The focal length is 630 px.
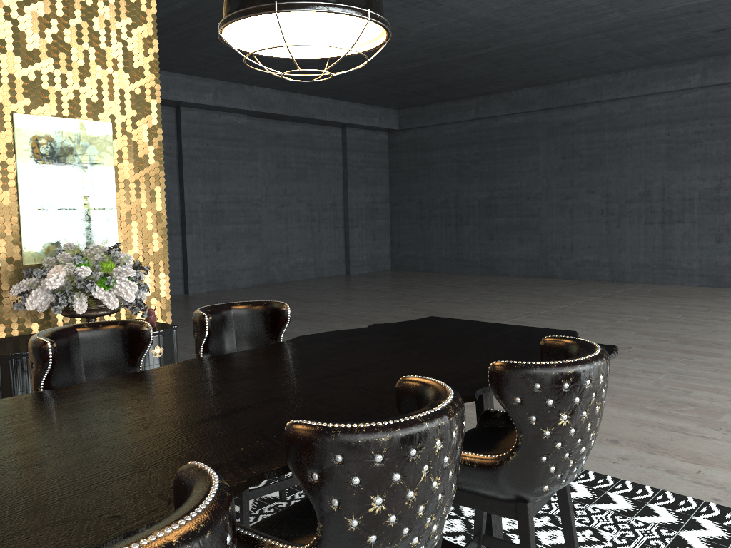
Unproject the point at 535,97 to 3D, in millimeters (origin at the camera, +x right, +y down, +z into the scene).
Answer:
(3813, -3829, 14236)

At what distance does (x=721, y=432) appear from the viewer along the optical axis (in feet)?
14.1

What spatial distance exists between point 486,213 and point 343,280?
152 inches

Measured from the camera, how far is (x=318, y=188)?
1583 centimetres

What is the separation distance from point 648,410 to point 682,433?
1.67 ft

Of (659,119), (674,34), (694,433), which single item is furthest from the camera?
(659,119)

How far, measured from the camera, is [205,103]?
1258 centimetres

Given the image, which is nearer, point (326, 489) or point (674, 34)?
point (326, 489)

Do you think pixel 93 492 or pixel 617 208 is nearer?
pixel 93 492

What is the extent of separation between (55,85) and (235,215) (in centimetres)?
917

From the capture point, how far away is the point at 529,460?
1819mm

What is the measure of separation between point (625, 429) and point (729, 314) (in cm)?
580

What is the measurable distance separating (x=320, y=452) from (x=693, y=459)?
11.1 ft

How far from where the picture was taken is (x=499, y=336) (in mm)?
3092

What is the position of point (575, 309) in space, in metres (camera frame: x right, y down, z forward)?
(3.27, 0.65, 9.87)

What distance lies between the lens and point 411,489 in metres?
1.32

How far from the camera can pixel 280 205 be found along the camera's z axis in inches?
590

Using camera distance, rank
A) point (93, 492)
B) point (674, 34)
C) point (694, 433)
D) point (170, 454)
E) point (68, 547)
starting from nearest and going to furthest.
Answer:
point (68, 547), point (93, 492), point (170, 454), point (694, 433), point (674, 34)

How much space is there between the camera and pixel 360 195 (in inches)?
658

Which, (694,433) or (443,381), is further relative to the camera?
(694,433)

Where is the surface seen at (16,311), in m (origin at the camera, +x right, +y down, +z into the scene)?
(-2.51, 0.32, 4.55)

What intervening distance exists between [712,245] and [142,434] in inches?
501

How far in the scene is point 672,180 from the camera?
41.3 feet
